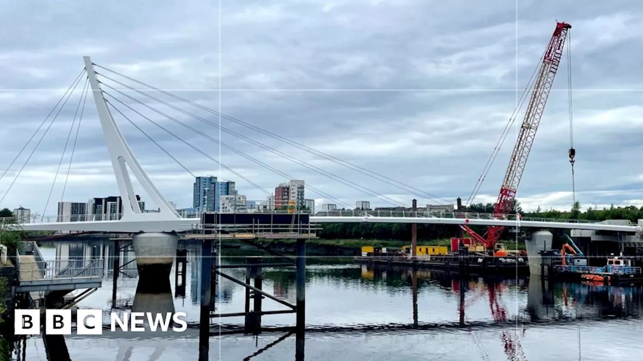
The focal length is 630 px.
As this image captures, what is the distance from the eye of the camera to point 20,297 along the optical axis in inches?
1382

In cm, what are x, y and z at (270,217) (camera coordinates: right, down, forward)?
(-275, 202, 3403)

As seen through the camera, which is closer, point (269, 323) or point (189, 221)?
point (269, 323)

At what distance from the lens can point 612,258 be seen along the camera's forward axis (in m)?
77.9

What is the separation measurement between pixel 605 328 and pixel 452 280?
117ft

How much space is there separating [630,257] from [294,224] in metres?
57.8

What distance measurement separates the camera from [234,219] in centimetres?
3362

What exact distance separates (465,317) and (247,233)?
2043cm

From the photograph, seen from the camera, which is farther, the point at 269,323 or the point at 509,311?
the point at 509,311

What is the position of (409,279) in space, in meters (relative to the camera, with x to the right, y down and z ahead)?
(10.87, 12.17, 77.75)

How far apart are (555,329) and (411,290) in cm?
2383

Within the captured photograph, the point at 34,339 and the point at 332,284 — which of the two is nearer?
the point at 34,339

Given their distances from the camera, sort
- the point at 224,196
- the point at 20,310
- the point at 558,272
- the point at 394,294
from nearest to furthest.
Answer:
the point at 20,310 < the point at 224,196 < the point at 394,294 < the point at 558,272

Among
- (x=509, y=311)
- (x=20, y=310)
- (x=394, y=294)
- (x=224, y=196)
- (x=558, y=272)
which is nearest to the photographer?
(x=20, y=310)

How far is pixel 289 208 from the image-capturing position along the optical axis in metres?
39.7

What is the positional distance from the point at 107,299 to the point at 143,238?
18.7 feet

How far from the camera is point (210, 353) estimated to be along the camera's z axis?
32.0 m

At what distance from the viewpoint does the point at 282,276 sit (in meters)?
73.9

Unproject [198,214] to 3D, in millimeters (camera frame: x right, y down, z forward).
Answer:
(-10760, 3002, 55000)

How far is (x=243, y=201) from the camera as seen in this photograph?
37.7 m

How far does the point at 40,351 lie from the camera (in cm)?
3170

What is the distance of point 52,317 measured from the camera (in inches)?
1324

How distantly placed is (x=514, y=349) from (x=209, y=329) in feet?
55.3
